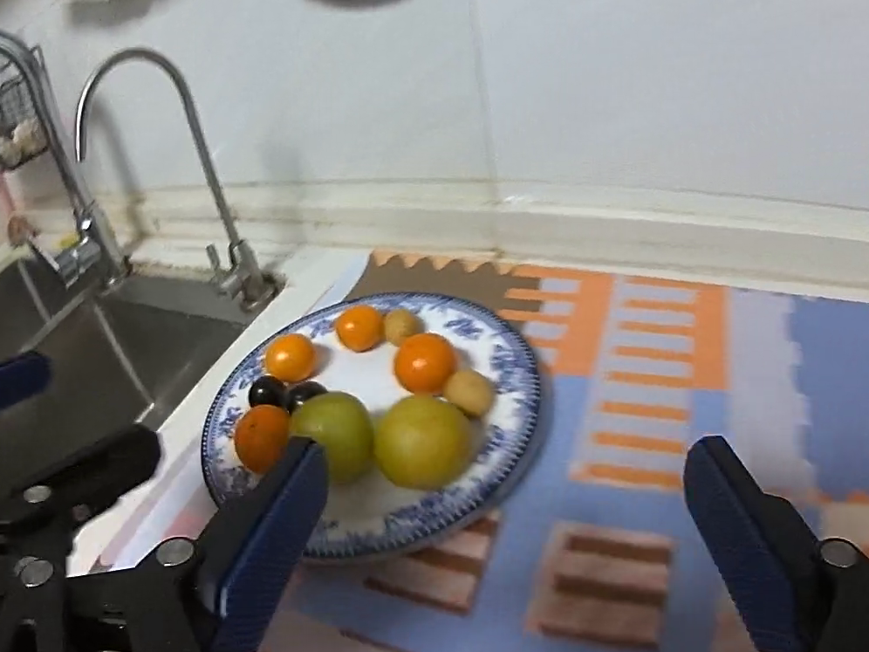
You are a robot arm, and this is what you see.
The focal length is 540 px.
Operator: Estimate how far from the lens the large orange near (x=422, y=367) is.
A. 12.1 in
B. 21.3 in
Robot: A
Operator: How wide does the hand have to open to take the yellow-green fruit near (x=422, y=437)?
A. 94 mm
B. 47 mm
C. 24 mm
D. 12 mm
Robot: B
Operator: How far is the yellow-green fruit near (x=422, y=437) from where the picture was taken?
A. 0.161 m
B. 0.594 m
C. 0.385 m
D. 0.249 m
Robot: D
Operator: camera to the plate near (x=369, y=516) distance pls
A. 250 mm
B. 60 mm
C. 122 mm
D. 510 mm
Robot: A
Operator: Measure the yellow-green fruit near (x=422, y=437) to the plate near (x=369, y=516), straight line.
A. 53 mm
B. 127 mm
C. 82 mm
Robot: A
